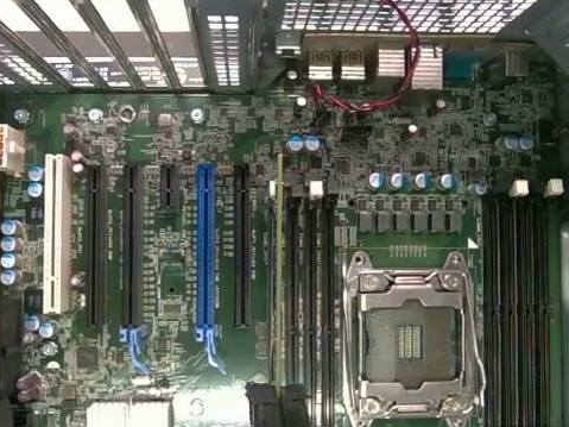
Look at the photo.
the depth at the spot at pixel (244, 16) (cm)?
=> 17.6 cm
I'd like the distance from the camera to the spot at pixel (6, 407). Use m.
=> 0.223 m
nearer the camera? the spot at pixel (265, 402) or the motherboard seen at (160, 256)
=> the spot at pixel (265, 402)
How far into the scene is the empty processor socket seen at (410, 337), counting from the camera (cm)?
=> 27.0 cm
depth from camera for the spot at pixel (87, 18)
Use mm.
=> 178 mm
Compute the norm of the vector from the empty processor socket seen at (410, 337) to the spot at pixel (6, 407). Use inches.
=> 8.6 in
